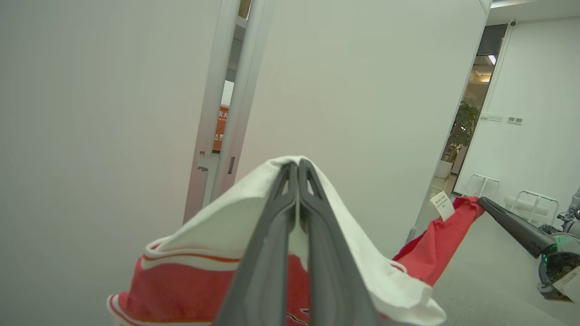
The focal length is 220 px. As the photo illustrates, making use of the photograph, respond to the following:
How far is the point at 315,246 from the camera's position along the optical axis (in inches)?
2.72

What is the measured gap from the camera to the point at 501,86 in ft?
10.242

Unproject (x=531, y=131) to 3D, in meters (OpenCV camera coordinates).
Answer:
(3.180, -0.327, 2.775)

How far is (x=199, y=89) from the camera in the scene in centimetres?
37.6

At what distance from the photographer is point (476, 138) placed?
132.72 inches

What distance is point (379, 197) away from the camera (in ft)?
2.583

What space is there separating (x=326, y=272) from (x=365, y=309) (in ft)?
0.043

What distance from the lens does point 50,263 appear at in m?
0.320

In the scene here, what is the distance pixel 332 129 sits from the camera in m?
0.561

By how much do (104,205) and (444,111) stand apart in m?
1.116

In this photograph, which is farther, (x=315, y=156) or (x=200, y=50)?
(x=315, y=156)

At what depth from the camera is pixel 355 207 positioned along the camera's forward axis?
0.714 metres

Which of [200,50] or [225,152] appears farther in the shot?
[225,152]

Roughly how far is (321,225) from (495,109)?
14.382 feet

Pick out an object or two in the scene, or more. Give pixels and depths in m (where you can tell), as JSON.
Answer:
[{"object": "pale metal post", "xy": [247, 82], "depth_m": 0.408}, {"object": "doorway", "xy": [492, 41]}, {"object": "orange sign", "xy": [220, 129], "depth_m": 0.414}]

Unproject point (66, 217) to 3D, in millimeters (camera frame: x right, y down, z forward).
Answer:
(-338, 94, 318)

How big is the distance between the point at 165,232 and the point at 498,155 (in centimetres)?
419.8

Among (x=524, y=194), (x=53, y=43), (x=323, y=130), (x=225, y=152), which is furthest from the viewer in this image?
(x=524, y=194)
